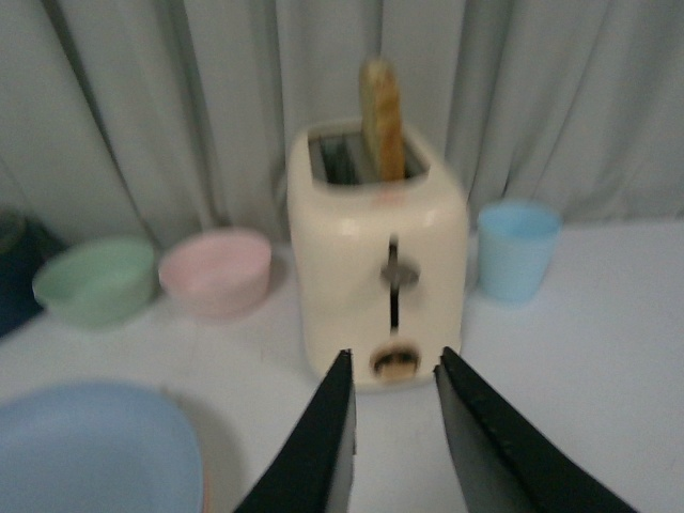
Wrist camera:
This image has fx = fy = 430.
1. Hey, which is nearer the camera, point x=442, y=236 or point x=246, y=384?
Between point x=442, y=236 and point x=246, y=384, the one more in the foreground is point x=442, y=236.
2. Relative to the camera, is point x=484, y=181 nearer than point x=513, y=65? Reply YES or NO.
NO
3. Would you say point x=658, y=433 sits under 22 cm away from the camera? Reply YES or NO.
NO
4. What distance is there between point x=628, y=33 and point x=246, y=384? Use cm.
The straight-line distance between point x=628, y=33 and point x=246, y=384 is 47.7 cm.
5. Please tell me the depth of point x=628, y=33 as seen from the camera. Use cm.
From where the picture was taken, point x=628, y=33 is about 39.7 cm away.
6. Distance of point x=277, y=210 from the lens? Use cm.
The distance from the camera to point x=277, y=210 is 50.3 cm.
